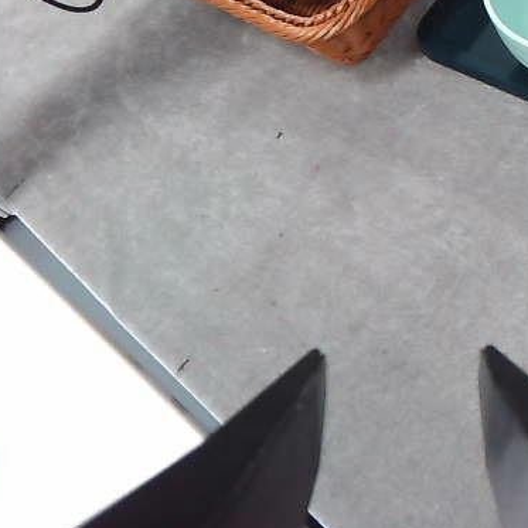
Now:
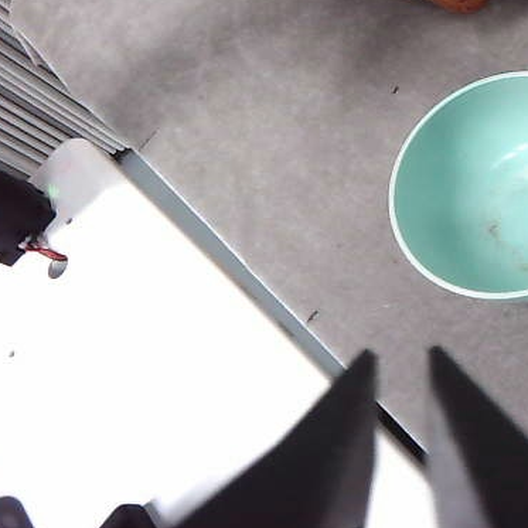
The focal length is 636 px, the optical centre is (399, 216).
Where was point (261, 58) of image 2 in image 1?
[143, 105]
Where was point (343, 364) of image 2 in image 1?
[215, 415]
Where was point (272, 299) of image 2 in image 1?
[140, 349]
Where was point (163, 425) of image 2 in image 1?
[9, 494]
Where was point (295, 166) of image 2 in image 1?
[172, 210]
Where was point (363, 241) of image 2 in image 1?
[240, 284]
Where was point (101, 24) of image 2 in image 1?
out of view
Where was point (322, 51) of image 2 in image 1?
[206, 98]
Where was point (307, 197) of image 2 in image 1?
[184, 241]
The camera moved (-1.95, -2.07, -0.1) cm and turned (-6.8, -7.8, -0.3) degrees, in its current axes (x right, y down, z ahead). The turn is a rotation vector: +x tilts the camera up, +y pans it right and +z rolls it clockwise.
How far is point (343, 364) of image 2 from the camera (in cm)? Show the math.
Same point in image 1: (215, 415)
Lens distortion: small
Without the rotation = (215, 415) rotated by (6.8, 7.8, 0.3) degrees = (309, 330)
Shift in x = 309 − 343 = -34 px
Pixels from centre = 309 − 399 = -90 px
Depth = (focal length × move right − pixels from centre × move ahead) / shift = (636 × (-1.95) − (-90) × (-0.1)) / (-34) = (-1240.2 − 9) / (-34) = -1249.2 / (-34) = 36.7 cm
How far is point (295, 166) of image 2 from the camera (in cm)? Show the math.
Same point in image 1: (172, 210)
Lens distortion: small
Without the rotation = (172, 210) rotated by (6.8, 7.8, 0.3) degrees = (265, 135)
Shift in y = 135 − 166 = -31 px
Pixels from centre = 135 − 216 = -81 px
Depth = (focal length × move down − pixels from centre × move ahead) / shift = (636 × (-2.07) − (-81) × (-0.1)) / (-31) = (-1316.52 − 8.1) / (-31) = -1324.62 / (-31) = 42.7 cm
